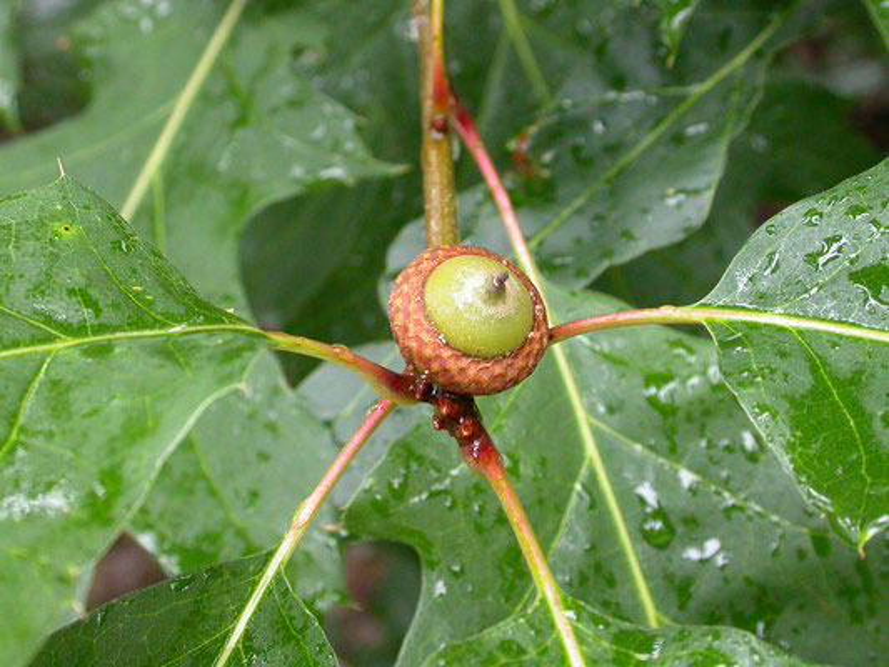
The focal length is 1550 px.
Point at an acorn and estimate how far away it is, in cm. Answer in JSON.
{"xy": [467, 320], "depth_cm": 16.9}
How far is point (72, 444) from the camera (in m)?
0.161
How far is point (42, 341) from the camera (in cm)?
16.1
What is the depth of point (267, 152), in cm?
23.6
